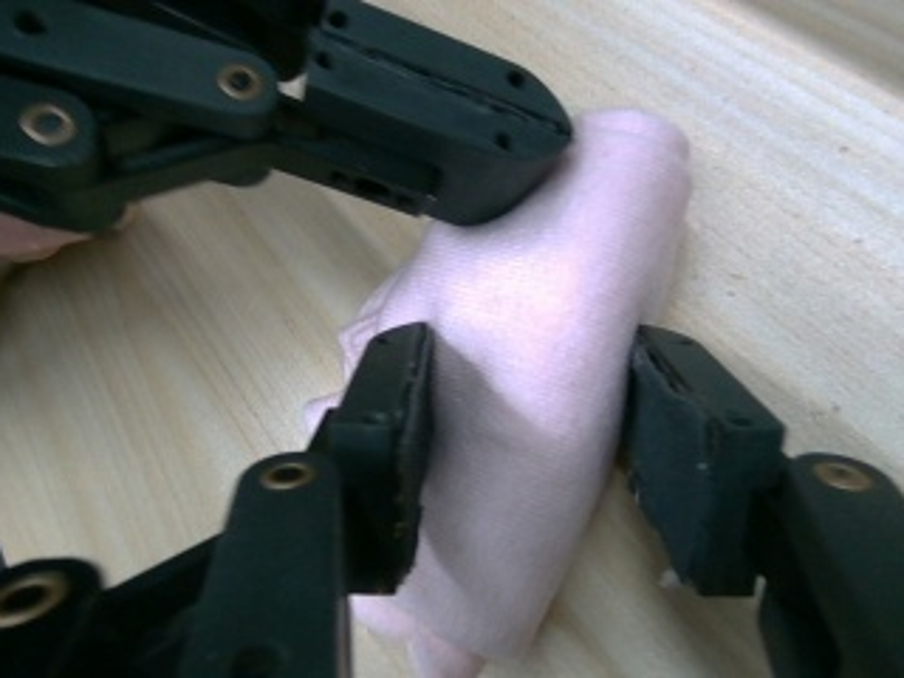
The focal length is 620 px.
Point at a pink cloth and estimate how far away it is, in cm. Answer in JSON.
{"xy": [532, 289], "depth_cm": 8.5}
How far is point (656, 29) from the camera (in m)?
0.128
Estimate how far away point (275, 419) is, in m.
0.136
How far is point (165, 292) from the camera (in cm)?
15.6
